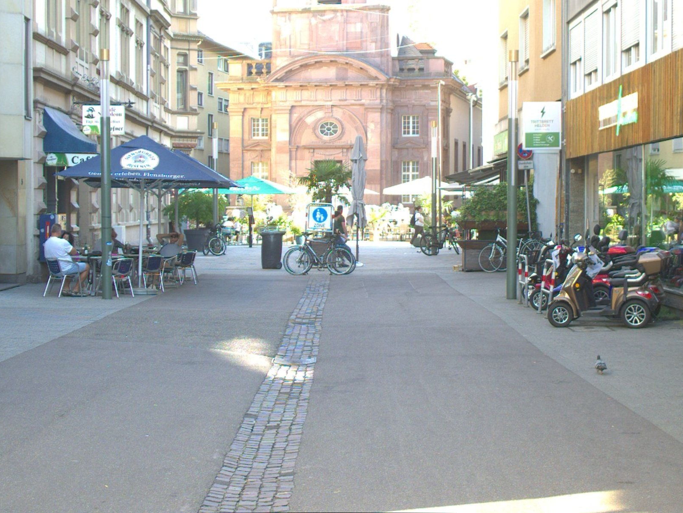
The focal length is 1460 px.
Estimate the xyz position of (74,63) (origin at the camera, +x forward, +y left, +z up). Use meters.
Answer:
(34.41, 6.29, 4.52)

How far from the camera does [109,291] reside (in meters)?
27.4

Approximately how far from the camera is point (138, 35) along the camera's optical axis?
44.6 meters

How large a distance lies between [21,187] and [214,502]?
74.4 feet

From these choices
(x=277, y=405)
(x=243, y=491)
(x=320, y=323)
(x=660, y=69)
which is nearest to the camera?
(x=243, y=491)

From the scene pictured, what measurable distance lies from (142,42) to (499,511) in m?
38.8

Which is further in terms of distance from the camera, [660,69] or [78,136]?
[78,136]

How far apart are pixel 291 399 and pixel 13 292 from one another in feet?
49.8

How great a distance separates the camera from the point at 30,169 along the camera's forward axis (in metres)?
29.8

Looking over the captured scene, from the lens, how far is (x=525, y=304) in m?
25.0

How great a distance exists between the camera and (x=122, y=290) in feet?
86.7

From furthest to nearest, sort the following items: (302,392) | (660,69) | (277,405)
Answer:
(660,69), (302,392), (277,405)

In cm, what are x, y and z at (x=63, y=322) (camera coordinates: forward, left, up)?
(2078, 396, -93)

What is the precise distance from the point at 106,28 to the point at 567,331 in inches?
854

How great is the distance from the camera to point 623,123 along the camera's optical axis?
2592cm

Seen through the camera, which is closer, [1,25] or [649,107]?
[649,107]

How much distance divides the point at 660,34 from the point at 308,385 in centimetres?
1125

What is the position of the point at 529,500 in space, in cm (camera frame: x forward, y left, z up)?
(820, -105, -135)

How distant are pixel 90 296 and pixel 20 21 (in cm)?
562

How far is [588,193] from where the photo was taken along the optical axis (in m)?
31.2

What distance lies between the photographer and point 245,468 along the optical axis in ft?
30.5

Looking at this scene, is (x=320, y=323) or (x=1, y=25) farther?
(x=1, y=25)

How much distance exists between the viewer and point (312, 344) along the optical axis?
61.4 feet
